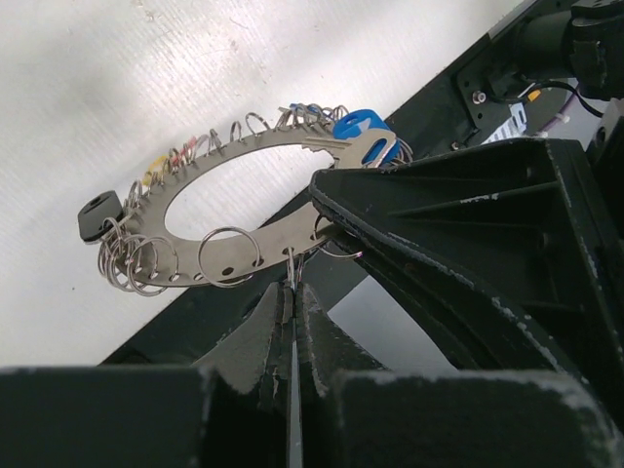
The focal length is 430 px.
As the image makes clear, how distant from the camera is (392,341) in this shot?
0.510 m

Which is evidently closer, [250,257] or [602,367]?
[602,367]

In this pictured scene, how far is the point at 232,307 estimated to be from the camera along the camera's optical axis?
15.96 inches

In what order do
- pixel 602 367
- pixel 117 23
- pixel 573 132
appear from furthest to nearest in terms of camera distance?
pixel 573 132 → pixel 117 23 → pixel 602 367

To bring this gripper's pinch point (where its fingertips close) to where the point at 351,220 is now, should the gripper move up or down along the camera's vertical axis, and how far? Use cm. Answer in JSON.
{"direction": "up", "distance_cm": 2.4}

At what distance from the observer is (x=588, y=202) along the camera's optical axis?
0.378 feet

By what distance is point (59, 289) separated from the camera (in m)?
0.336

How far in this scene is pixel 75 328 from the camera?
1.148 ft

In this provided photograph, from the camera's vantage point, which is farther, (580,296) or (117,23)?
(117,23)

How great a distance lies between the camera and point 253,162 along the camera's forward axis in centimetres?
37.2

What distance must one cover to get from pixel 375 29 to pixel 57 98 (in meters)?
0.271

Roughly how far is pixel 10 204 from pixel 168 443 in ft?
1.149

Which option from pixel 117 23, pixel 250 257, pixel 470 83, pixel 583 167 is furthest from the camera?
pixel 470 83

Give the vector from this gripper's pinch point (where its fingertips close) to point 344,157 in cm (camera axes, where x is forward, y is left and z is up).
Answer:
(4.6, -2.1, 5.5)

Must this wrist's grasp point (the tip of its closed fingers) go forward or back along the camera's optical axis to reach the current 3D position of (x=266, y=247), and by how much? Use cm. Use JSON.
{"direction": "forward", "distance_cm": 2.1}

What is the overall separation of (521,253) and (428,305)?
0.101ft

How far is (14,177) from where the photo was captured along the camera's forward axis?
30.1cm

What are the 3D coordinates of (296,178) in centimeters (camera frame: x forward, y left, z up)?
(39.5, 1.4, 5.1)

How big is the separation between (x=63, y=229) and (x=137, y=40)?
155 mm

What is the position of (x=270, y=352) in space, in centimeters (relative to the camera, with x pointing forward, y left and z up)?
(8.2, 0.8, -2.3)

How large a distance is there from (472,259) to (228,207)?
0.919 feet

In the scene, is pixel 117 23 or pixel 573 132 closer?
pixel 117 23

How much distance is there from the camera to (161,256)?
18.6 centimetres

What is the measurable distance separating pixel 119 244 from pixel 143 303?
0.191 metres

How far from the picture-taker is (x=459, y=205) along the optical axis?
133mm

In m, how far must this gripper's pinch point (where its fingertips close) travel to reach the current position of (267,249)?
0.027

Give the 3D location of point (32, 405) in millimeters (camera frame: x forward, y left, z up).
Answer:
(31, 21, -13)
